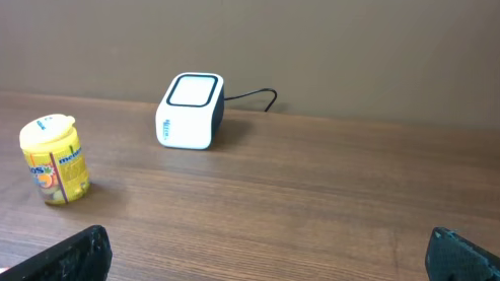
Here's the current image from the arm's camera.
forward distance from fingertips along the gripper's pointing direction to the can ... 24.6cm.
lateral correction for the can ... Left.
